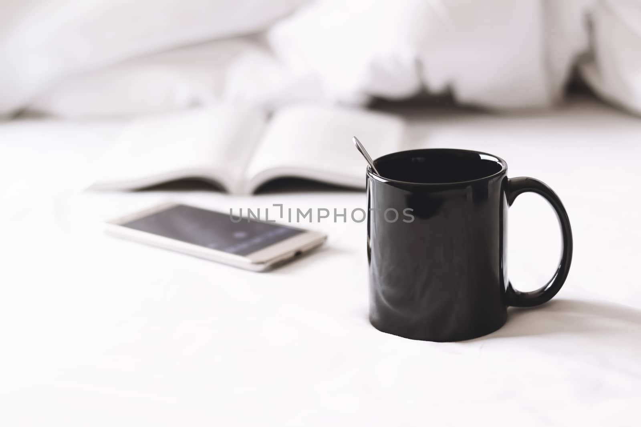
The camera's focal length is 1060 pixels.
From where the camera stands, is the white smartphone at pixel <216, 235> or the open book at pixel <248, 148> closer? Going with the white smartphone.
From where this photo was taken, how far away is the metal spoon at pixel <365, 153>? Close to 588 mm.
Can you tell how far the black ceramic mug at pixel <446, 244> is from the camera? It's roughly 569 mm from the lens.
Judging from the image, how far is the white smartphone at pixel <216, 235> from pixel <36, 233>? Best guess: 139 mm.
